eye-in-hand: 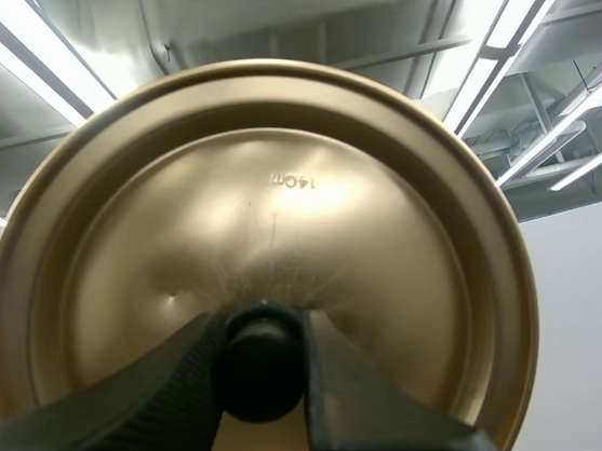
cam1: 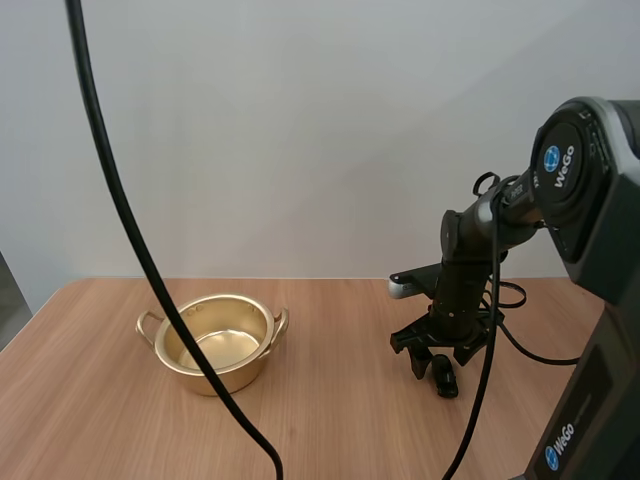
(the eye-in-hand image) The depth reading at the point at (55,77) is 169 centimetres.
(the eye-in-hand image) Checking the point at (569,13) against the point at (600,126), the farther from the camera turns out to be the point at (600,126).
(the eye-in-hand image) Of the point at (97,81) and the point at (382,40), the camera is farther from the point at (382,40).
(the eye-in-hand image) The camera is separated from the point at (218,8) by 178 centimetres.
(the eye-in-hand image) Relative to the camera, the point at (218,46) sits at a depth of 194 centimetres.
